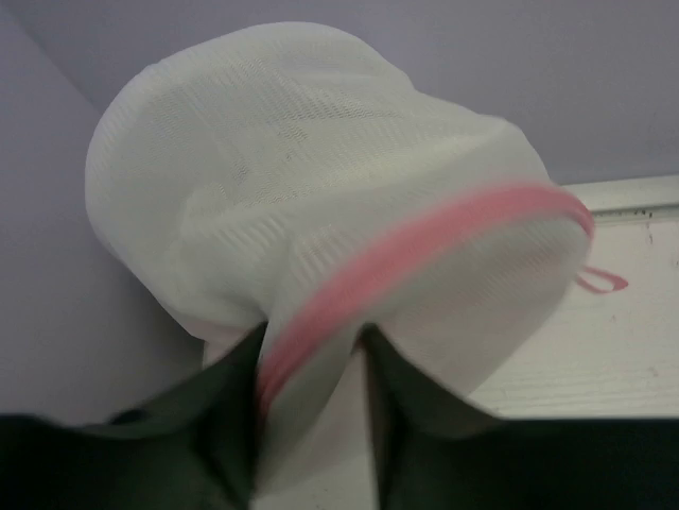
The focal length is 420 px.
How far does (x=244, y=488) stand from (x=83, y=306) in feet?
0.43

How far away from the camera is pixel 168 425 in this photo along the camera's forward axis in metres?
0.06

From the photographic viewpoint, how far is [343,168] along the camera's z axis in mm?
137

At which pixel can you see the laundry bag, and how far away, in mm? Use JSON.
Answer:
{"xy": [318, 159], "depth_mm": 139}

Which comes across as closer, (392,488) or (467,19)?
(392,488)

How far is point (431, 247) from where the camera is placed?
117 millimetres

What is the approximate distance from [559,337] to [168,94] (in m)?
0.22

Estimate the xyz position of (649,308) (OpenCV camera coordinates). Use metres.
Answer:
(0.166, 0.027, 0.224)

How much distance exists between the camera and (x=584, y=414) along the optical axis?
20.7cm

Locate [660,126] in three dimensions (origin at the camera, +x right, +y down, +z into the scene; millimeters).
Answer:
(163, -68, 212)

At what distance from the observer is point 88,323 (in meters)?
0.18

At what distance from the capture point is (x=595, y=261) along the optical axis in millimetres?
239

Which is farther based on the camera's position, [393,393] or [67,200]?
[67,200]

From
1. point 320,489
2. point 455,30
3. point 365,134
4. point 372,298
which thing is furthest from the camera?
point 320,489

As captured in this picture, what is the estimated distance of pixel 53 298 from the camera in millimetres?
165

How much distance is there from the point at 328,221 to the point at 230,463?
2.80 inches

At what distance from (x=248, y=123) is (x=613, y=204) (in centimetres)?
22.7

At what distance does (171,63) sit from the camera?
0.477ft
